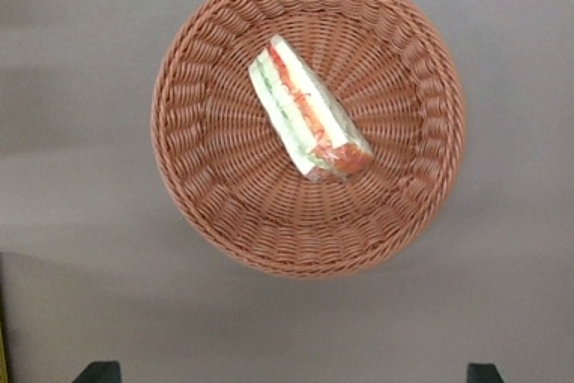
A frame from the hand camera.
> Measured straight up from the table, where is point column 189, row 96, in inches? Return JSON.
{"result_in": 1.0}
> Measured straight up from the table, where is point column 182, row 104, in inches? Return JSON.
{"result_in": 1.3}
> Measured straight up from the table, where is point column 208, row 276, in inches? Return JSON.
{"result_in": 0.0}
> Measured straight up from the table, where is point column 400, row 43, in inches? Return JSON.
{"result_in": 1.1}
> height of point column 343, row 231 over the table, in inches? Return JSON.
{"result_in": 0.8}
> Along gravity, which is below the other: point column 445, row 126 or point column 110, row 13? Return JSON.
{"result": "point column 110, row 13"}
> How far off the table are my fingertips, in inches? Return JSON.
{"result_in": 17.5}
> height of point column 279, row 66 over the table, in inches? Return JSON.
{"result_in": 2.6}
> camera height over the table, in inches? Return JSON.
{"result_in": 23.5}
